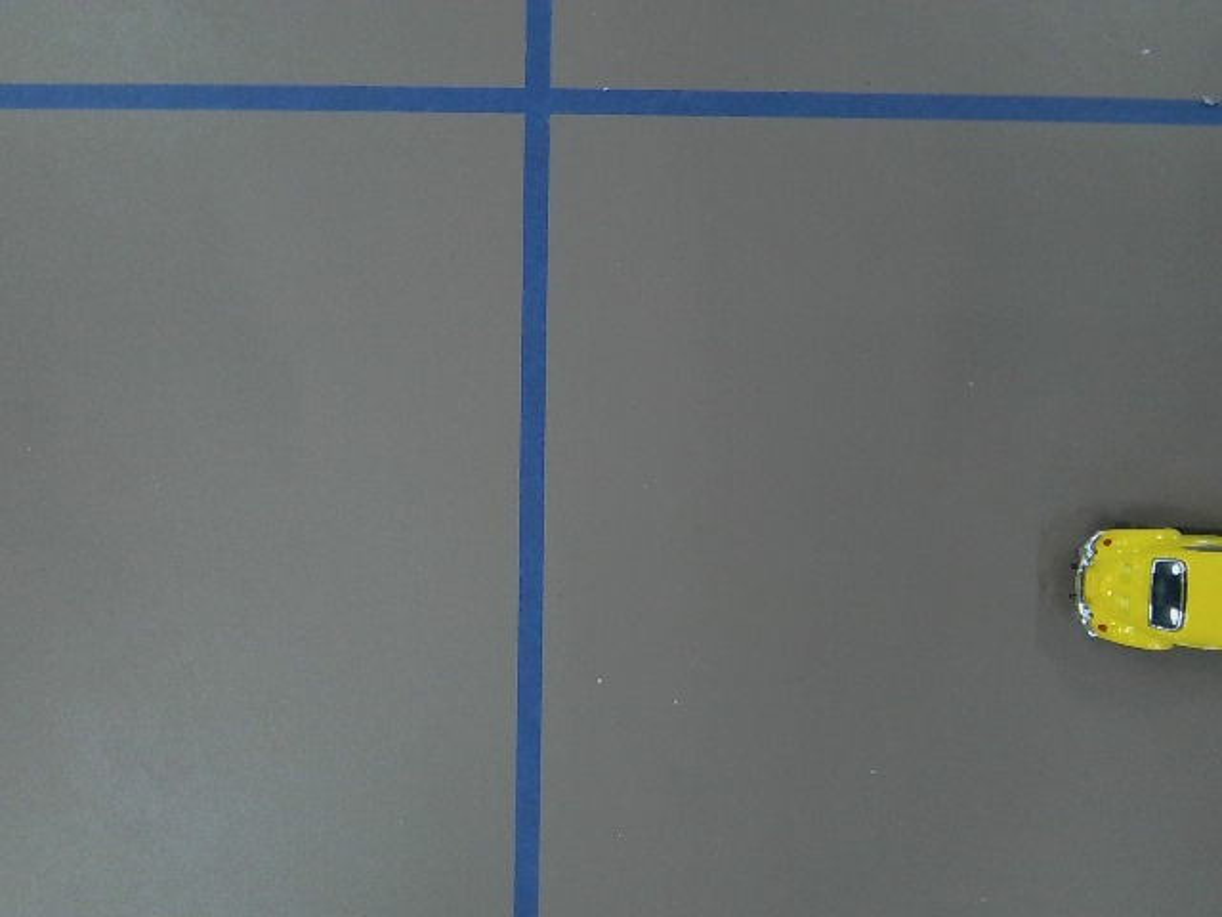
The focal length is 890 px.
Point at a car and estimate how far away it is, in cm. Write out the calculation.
Pixel: (1148, 583)
Endpoints: (1147, 530), (1147, 648)
Span in the image = 648 - 530 = 118 px
Actual span ≈ 4.4 cm
Distance from the camera = focal length * actual span / span in the image = 890 * 4.4 / 118 = 33.2 cm
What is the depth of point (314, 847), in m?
0.368
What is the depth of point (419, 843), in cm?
36.7
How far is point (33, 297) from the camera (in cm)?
35.8
